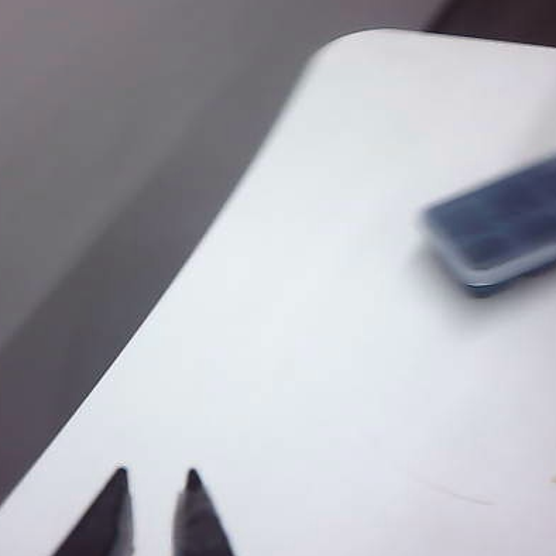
- Is the gripper more to the left than the tray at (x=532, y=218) is? Yes or no?
= Yes
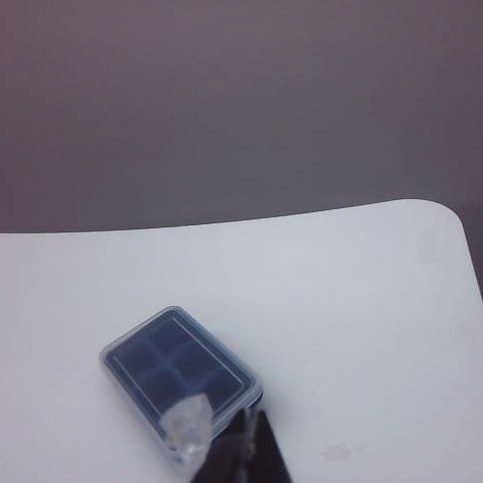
- Is the gripper more to the left than the lid at (x=178, y=363) is? Yes or no?
= No
